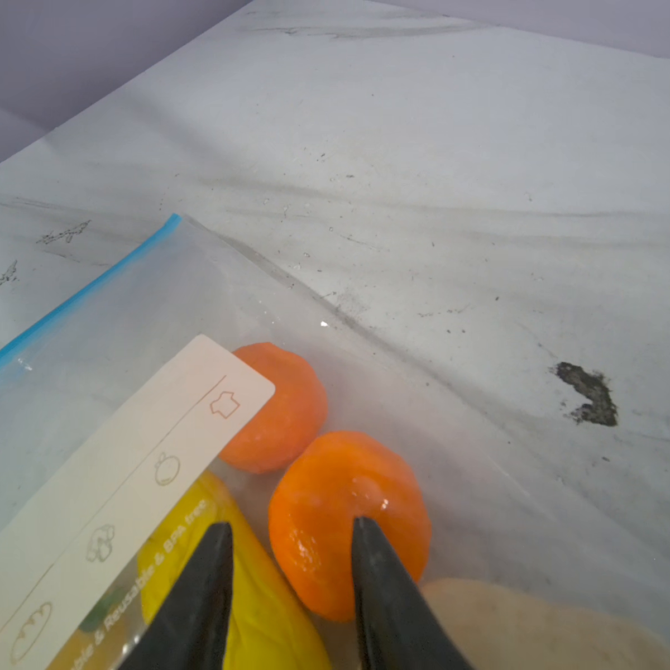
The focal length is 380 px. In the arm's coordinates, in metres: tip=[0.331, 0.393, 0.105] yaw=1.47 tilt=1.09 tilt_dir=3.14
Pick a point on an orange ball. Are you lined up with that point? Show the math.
Orange ball: pixel (320, 493)
Going straight down, the gripper lands at: (304, 555)
Error right in the picture ≈ 0.006 m
Error up in the picture ≈ 0.018 m
Picture right, in the arm's axes = (cos(yaw), sin(yaw)) = (cos(1.47), sin(1.47)) = (0.101, 0.995)
Picture up, in the arm's axes = (-sin(yaw), cos(yaw)) = (-0.995, 0.101)
Move = error right * picture right + error up * picture up = 0.006 * (0.101, 0.995) + 0.018 * (-0.995, 0.101) = (-0.017, 0.008) m
Goal = tip + move = (0.331, 0.393) + (-0.017, 0.008) = (0.314, 0.401) m
Length of the move = sqrt((-0.017)^2 + 0.008^2) = 0.019 m
Lined up (within 0.02 m)? 0.019 < 0.02, so yes
